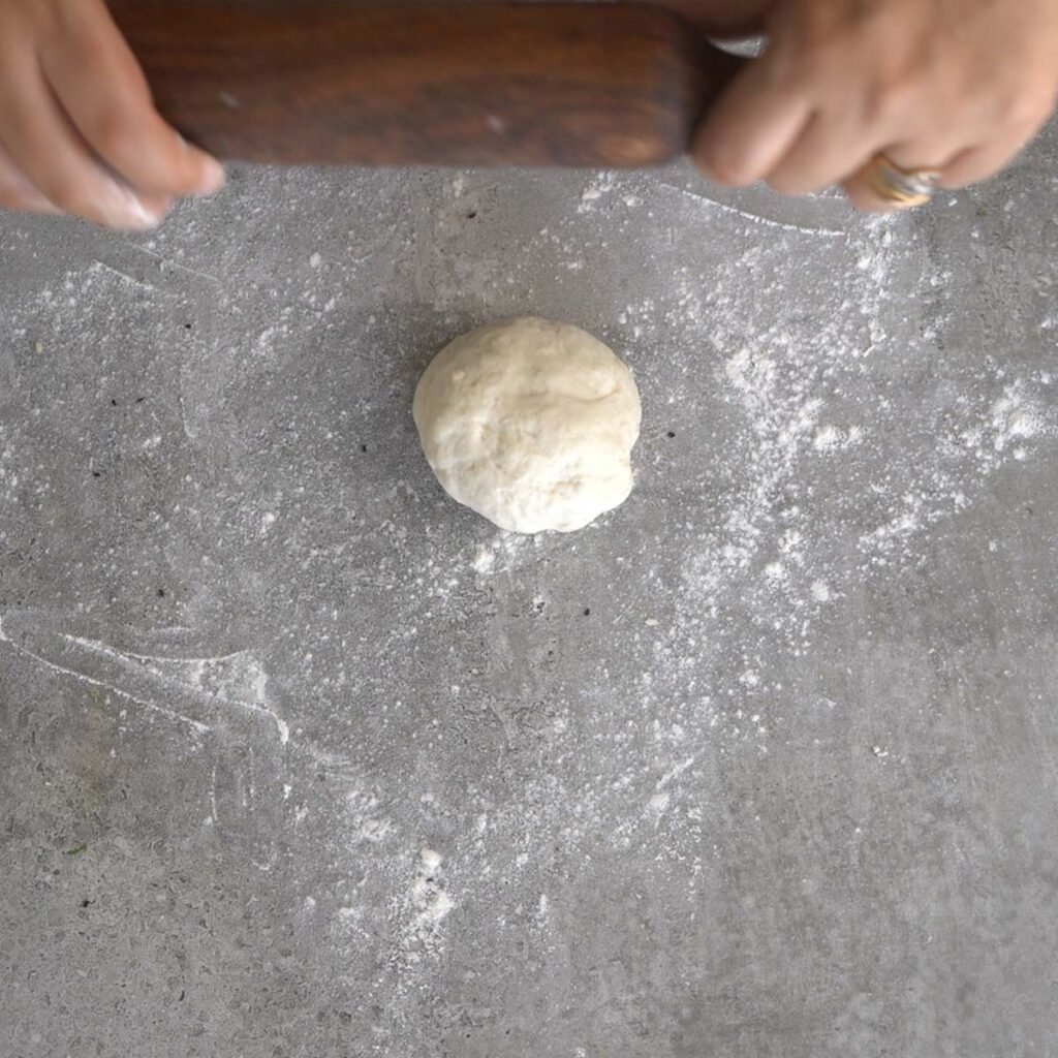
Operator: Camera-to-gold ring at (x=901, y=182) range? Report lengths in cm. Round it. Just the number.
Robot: 38
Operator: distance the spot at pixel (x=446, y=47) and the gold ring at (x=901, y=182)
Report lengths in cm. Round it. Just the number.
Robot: 12
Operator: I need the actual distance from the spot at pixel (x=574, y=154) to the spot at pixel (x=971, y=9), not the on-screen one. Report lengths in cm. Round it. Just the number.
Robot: 10
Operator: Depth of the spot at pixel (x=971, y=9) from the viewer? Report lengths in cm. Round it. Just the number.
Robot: 36
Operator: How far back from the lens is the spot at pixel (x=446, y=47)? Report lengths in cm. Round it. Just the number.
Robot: 36
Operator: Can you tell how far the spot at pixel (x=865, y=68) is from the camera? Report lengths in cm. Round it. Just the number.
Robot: 36
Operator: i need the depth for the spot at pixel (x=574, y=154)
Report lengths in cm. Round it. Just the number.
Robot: 37
